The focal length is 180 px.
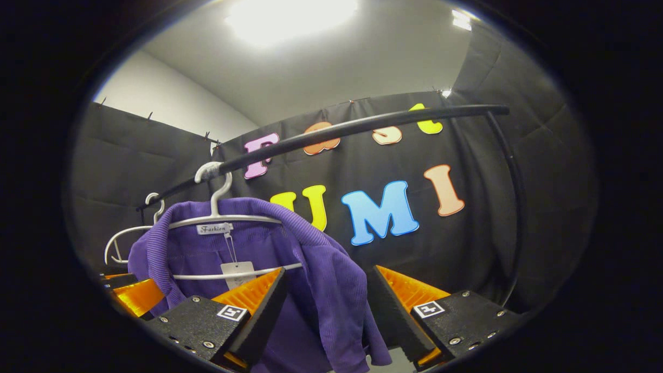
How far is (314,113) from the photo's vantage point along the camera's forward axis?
113.9 centimetres

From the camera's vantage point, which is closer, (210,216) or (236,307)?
(236,307)

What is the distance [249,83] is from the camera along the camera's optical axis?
1697 millimetres

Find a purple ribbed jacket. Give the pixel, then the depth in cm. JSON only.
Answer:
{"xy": [327, 294], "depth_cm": 19.0}

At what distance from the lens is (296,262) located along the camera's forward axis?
237 mm

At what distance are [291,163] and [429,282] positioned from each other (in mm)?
1128

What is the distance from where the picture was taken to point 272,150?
201 millimetres

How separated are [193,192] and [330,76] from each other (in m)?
2.21

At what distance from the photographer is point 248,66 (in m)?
1.38

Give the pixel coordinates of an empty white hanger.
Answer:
(124, 245)

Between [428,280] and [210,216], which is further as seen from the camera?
[428,280]

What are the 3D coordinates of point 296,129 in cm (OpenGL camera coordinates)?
(-24.0, 44.6, -112.5)

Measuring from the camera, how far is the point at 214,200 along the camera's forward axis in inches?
8.27

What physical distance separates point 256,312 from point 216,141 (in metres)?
1.67

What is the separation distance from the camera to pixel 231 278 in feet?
0.61

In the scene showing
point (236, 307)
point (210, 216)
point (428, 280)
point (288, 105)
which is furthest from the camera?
point (288, 105)

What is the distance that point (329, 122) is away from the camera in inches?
42.36

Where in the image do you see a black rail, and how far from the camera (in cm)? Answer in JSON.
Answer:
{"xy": [360, 126], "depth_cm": 18.3}

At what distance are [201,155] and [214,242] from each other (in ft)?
4.32

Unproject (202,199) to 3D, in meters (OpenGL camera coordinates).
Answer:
(-0.913, -0.103, -0.989)
